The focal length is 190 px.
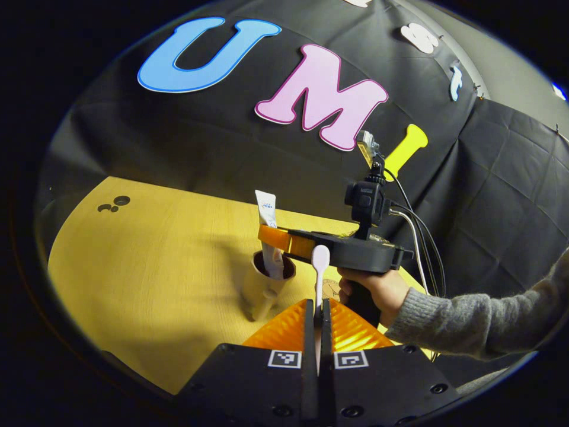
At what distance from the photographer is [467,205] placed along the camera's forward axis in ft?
2.069

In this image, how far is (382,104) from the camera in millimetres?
461

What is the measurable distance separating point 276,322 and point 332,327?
0.114 ft

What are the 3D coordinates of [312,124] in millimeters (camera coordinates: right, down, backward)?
(65, -276, -465)

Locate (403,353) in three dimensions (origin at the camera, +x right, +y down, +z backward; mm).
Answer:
(48, 70, -48)

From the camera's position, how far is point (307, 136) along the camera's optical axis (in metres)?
0.490

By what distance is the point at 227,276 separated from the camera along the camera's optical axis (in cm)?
34.5

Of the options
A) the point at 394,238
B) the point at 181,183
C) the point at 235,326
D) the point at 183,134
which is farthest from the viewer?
the point at 394,238

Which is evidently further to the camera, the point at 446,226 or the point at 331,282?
the point at 446,226

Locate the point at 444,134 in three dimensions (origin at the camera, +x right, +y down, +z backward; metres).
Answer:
(0.744, -0.461, -0.602)

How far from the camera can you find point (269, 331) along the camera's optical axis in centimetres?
9.1

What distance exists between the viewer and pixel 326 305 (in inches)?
4.66

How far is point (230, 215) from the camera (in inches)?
21.31

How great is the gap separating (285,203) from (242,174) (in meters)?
0.195

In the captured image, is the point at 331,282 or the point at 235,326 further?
the point at 331,282

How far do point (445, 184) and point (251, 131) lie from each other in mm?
980

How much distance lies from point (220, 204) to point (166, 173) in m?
0.203

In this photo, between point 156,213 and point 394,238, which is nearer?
point 156,213

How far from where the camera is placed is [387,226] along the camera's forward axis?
0.931 m

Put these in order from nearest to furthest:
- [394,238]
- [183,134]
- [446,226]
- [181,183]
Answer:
[183,134]
[181,183]
[446,226]
[394,238]

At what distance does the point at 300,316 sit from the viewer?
0.347ft

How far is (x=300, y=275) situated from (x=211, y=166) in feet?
1.297

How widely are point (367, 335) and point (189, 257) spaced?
14.34 inches
